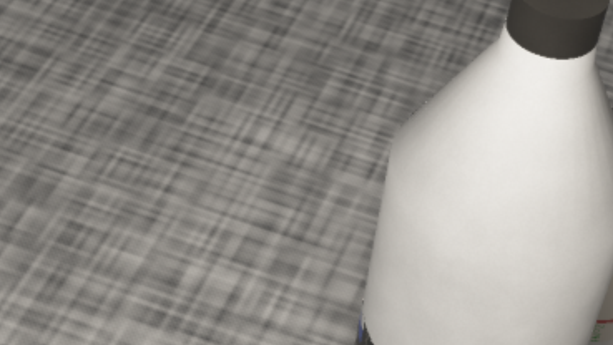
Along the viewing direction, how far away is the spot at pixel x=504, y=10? 992 mm
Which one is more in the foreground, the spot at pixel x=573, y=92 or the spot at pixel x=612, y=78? the spot at pixel x=573, y=92
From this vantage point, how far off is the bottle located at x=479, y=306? 519 mm
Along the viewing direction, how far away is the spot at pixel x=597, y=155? 501 mm
